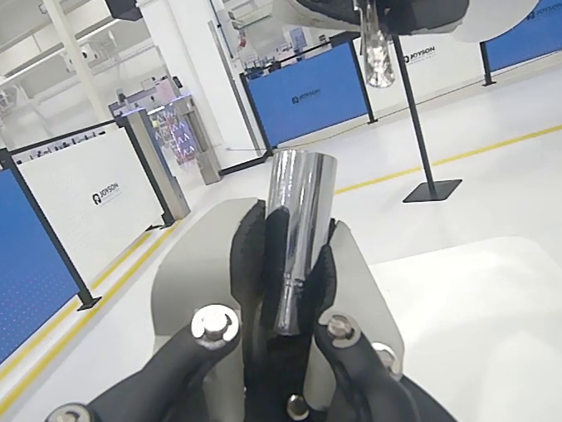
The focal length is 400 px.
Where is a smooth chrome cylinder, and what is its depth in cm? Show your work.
Pixel: (302, 178)
Opposite edges: (284, 333), (305, 152)
Span in the image = sqrt((305 - 284)^2 + (333 - 152)^2) = 182 px
Real span ≈ 4.9 cm
Depth = focal length * real span / span in the image = 400 * 4.9 / 182 = 10.8 cm
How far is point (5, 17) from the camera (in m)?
5.464
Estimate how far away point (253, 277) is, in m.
0.104
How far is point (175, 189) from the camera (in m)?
4.211
